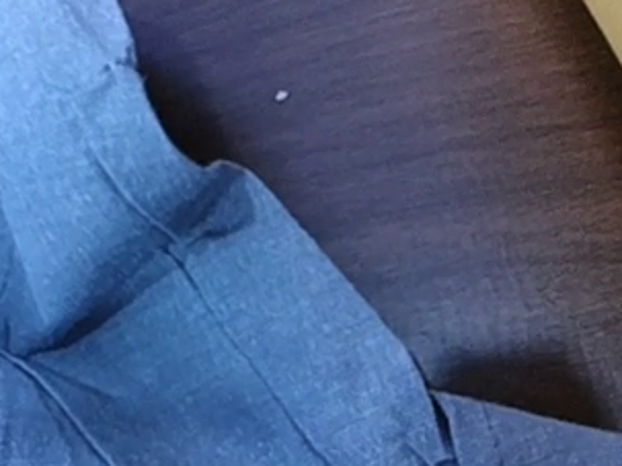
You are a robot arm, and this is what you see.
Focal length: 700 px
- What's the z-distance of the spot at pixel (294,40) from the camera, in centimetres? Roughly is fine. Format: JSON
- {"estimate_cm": 16}
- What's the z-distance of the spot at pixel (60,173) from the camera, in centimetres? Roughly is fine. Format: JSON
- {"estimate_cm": 13}
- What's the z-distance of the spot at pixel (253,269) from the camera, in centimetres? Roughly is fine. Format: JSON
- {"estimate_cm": 14}
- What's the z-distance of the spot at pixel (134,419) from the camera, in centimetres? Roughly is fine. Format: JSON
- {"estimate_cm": 13}
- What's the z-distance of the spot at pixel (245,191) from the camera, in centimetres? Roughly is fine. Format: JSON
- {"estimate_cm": 14}
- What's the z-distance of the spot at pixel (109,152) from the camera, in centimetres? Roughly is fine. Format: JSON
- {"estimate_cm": 13}
